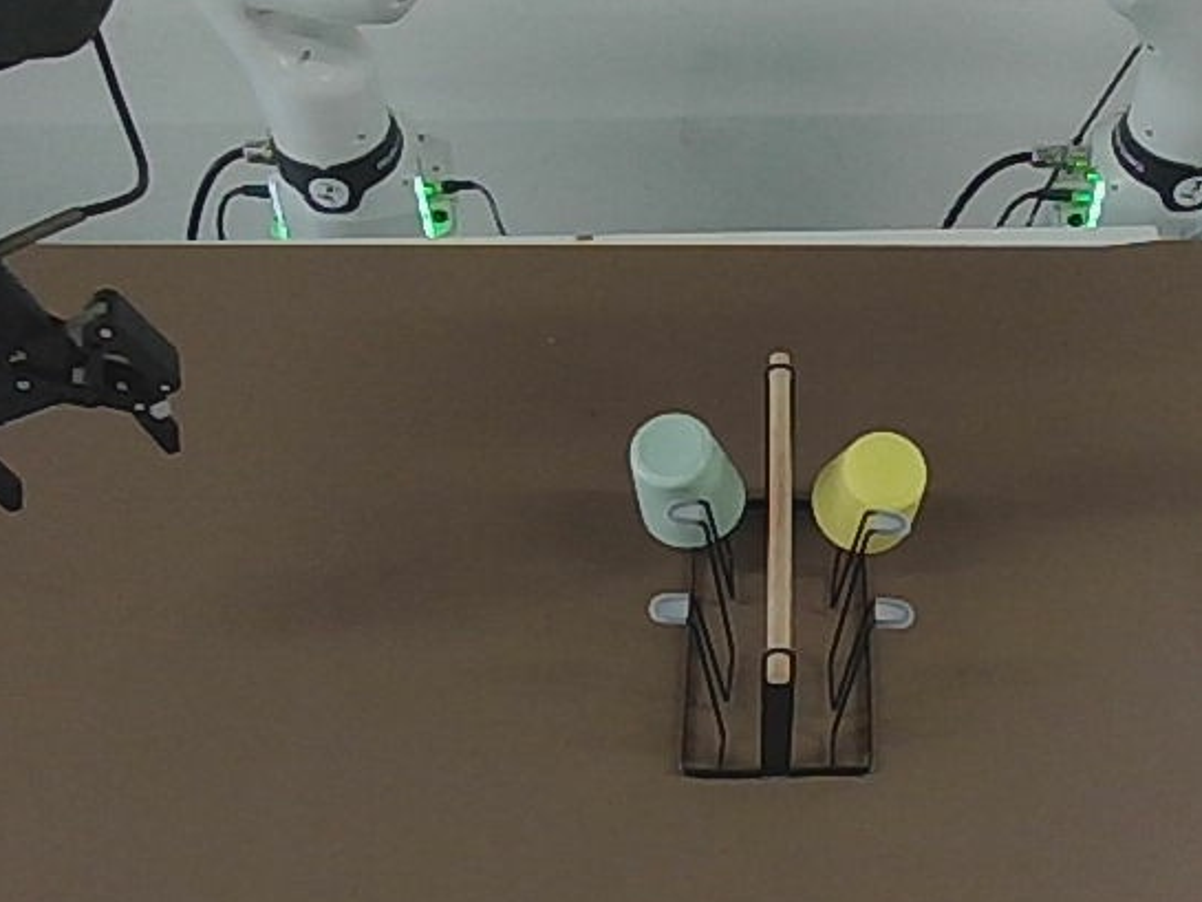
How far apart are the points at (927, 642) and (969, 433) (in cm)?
20.7
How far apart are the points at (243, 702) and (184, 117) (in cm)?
118.6
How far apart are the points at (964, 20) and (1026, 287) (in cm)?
71.0
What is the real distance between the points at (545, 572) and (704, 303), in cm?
30.7
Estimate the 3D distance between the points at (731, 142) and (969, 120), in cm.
34.0
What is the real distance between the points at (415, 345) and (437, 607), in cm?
27.0
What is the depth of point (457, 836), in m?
0.915
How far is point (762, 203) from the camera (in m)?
2.031
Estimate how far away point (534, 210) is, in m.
2.018
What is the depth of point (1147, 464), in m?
1.110
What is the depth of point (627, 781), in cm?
94.1
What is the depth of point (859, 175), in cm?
199.7
